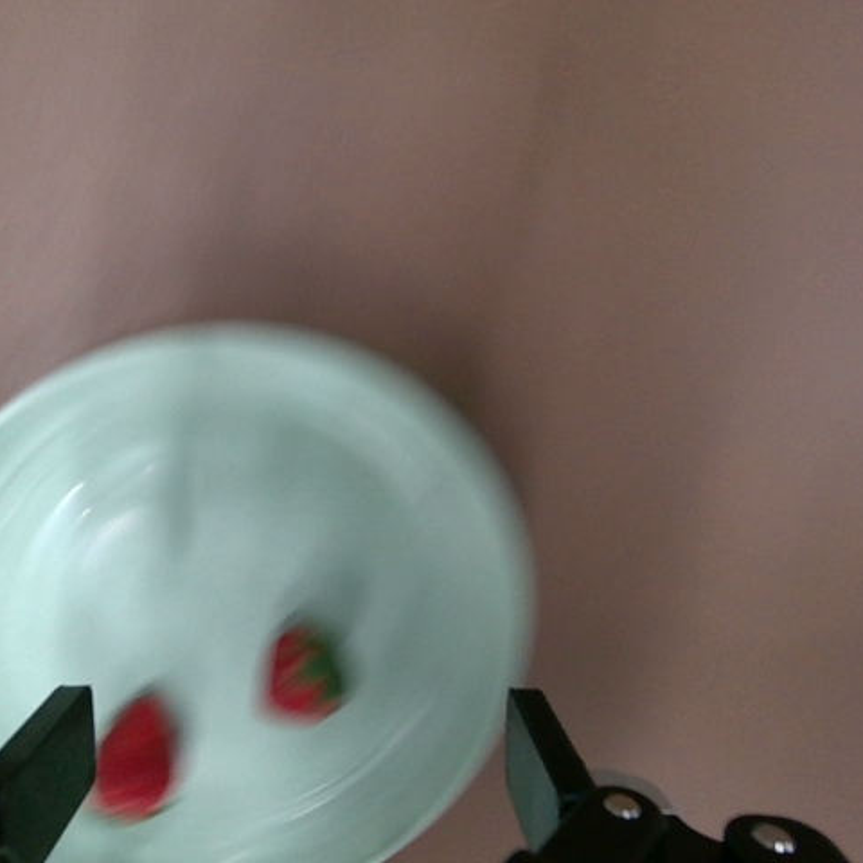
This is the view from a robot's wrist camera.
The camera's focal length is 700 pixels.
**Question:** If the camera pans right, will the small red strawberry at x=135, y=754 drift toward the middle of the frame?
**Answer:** no

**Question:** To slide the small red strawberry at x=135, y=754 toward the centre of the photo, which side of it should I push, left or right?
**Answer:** left

